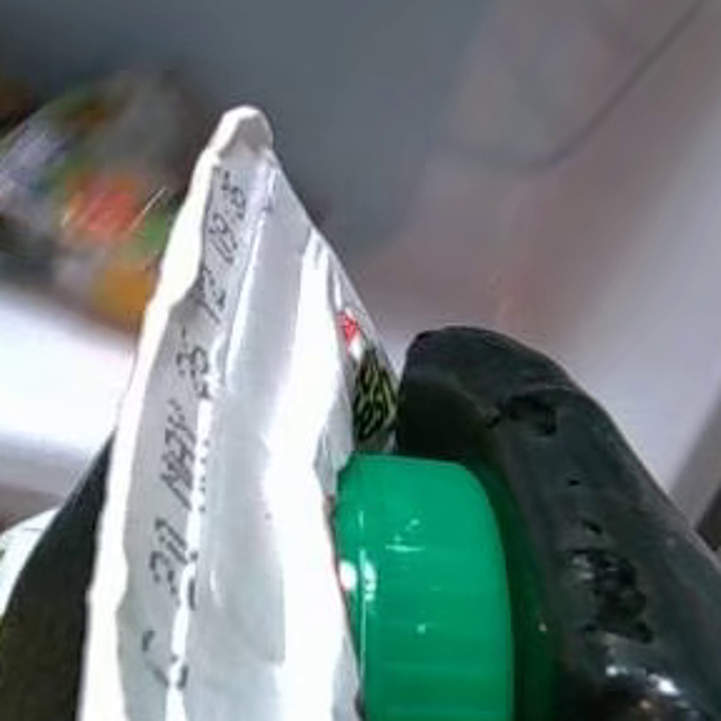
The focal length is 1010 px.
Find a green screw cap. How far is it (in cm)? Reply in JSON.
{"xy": [429, 632], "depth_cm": 6.5}
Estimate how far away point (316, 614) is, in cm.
6.3
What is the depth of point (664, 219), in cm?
35.4
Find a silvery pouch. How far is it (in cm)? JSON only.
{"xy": [214, 421], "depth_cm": 6.9}
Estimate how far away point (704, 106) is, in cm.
34.3
